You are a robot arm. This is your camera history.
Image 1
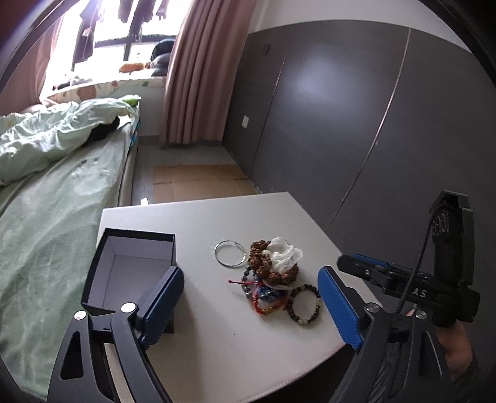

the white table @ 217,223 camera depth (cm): 35.2
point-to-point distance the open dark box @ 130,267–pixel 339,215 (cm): 75.2
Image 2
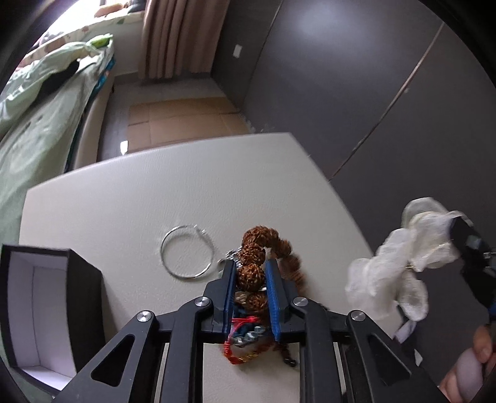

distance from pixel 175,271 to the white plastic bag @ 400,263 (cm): 17.5
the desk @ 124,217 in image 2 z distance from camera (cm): 16.3
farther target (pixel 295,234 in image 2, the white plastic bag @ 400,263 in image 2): pixel 295,234 in image 2
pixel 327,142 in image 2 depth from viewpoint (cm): 61.7
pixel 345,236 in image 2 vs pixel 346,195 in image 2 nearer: pixel 345,236 in image 2
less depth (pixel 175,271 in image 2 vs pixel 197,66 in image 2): pixel 175,271 in image 2
